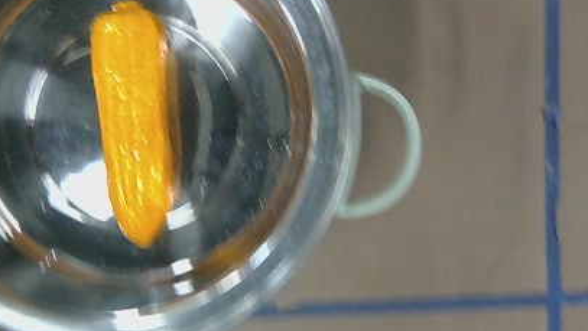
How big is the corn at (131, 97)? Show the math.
True size ~ 13.6 cm
Opposite edges: (127, 0), (139, 244)
Apparent size = sqrt((139 - 127)**2 + (244 - 0)**2) = 244 px
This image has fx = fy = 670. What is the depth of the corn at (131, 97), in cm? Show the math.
Distance = focal length * true size / apparent size = 670 * 13.6 / 244 = 37.3 cm
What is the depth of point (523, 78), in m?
0.45
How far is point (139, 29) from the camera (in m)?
0.36
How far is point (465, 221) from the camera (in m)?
0.45
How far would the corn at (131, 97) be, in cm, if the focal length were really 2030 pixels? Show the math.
Distance = focal length * true size / apparent size = 2030 * 13.6 / 244 = 113.1 cm
